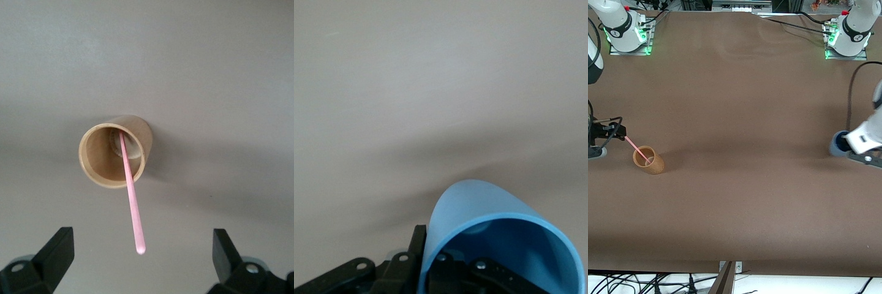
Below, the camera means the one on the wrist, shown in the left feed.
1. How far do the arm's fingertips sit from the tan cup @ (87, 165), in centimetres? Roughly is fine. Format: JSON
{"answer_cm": 16}
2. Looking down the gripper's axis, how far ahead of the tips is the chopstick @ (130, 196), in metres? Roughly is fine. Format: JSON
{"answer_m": 0.10}
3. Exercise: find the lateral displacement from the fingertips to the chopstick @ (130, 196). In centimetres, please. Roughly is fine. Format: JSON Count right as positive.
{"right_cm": -2}
